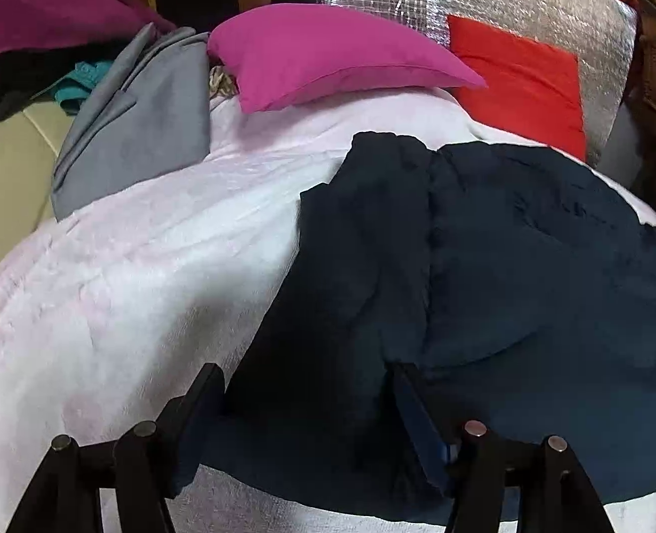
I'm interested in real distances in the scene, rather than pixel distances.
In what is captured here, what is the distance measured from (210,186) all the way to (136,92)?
255mm

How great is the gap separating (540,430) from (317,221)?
157 millimetres

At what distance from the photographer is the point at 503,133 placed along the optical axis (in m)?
0.511

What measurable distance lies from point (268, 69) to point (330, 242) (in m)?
0.271

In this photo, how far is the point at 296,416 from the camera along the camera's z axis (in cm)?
10.2

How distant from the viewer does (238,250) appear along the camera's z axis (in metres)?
0.239

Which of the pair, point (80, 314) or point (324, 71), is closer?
point (80, 314)

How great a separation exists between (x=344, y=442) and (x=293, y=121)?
0.436 m

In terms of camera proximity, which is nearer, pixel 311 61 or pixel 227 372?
pixel 227 372

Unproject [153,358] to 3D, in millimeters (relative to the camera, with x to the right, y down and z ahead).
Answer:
(-114, 59, 171)

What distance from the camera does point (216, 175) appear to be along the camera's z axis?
356mm

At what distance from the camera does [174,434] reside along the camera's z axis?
0.216 feet

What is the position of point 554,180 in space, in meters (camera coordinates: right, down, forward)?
(0.190, -0.076, 0.198)

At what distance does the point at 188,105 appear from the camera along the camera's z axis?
38.9 cm

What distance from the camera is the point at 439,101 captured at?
1.458 feet

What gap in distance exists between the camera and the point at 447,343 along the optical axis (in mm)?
122

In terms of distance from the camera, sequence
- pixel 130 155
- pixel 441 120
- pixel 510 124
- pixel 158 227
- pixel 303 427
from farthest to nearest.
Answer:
1. pixel 510 124
2. pixel 441 120
3. pixel 130 155
4. pixel 158 227
5. pixel 303 427

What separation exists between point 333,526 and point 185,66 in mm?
598

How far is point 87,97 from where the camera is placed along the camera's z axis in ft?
1.065

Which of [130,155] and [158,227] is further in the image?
[130,155]

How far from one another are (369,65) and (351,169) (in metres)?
0.229

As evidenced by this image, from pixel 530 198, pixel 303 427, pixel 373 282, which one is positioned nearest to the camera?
pixel 303 427

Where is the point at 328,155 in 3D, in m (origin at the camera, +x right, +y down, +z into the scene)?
(0.002, -0.141, 0.375)
